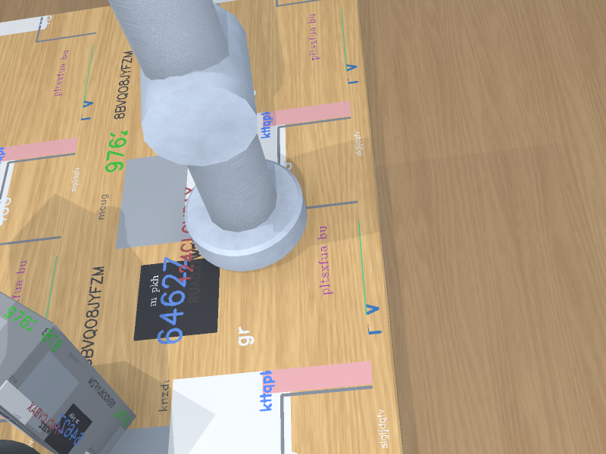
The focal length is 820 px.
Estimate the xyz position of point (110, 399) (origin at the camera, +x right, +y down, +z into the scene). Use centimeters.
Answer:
(-15.7, 14.1, 66.5)

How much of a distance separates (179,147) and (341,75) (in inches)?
12.57

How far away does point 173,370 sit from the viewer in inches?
28.76

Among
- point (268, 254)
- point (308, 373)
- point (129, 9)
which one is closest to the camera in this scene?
point (129, 9)

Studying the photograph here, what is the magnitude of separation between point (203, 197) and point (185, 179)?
126 mm

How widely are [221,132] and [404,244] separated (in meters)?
1.061

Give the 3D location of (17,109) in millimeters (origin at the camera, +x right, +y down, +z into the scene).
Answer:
(-335, -139, 959)

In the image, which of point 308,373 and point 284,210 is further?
point 284,210

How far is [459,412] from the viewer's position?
143.4 centimetres

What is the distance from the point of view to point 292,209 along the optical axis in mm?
767

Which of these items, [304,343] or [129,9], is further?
[304,343]

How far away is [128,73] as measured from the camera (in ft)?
3.157

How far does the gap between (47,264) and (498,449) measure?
0.886 m

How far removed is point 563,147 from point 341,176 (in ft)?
3.407

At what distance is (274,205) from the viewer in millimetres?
767

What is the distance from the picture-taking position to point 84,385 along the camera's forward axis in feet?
2.057

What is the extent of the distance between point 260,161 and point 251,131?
86 millimetres

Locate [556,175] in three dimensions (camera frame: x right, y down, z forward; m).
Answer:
(0.523, -0.106, 1.683)

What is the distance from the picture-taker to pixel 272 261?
770 mm

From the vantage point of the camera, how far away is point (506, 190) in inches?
66.26

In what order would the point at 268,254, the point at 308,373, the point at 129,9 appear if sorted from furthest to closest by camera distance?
1. the point at 268,254
2. the point at 308,373
3. the point at 129,9

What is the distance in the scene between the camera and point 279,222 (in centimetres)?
76.0
